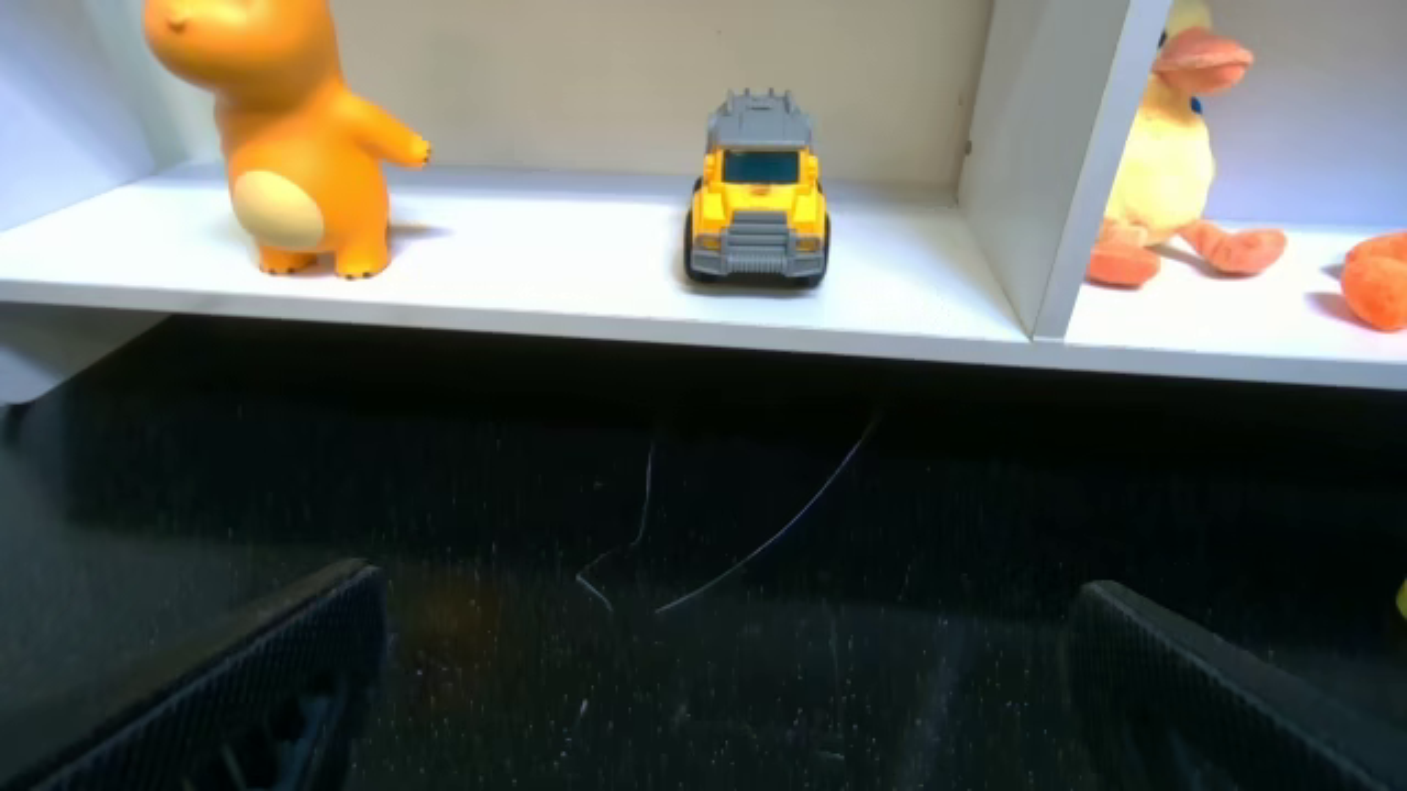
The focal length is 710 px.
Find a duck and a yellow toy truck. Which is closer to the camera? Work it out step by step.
Duck: pixel (1166, 176), depth ~ 32.1 cm
Yellow toy truck: pixel (759, 220), depth ~ 29.0 cm
Compare the depths: 29.0 < 32.1
Closer to the camera: yellow toy truck
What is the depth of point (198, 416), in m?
0.40
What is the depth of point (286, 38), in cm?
27.0
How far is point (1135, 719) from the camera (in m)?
0.08
